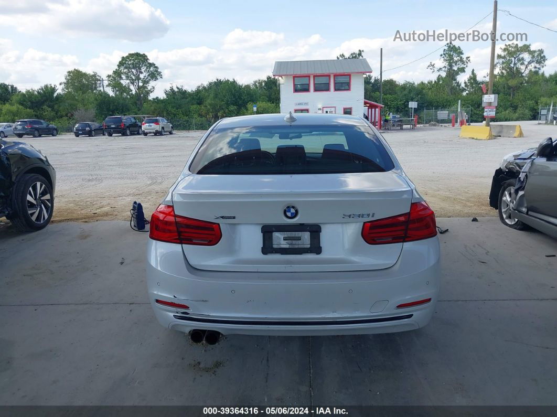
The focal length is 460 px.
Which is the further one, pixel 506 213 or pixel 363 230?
pixel 506 213

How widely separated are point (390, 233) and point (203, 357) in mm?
1648

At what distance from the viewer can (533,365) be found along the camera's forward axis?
10.2 feet

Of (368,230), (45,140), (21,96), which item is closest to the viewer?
(368,230)

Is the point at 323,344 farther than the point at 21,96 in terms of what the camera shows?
No

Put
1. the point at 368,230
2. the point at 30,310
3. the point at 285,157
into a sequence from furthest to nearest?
the point at 30,310 → the point at 285,157 → the point at 368,230

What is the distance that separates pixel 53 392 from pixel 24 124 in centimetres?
4232

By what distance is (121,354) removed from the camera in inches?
131

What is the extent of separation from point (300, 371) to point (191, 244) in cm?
119

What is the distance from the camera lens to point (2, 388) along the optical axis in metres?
2.93

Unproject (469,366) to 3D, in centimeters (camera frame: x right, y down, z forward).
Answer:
(130, 108, 312)

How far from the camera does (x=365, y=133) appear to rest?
3787 mm

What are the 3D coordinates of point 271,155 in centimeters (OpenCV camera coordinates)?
(-5, -41, 351)

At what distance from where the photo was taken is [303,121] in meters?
3.95

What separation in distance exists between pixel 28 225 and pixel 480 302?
5.75 meters

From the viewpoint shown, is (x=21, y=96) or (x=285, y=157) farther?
(x=21, y=96)

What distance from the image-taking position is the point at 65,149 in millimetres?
24094

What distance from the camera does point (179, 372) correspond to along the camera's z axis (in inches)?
122

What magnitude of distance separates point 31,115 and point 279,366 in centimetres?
6321

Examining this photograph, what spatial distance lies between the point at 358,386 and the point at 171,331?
1569mm

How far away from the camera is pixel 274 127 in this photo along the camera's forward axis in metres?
3.87

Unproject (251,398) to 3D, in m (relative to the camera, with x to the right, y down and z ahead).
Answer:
(-0.17, 1.18, 2.83)

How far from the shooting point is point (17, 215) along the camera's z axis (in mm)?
6188
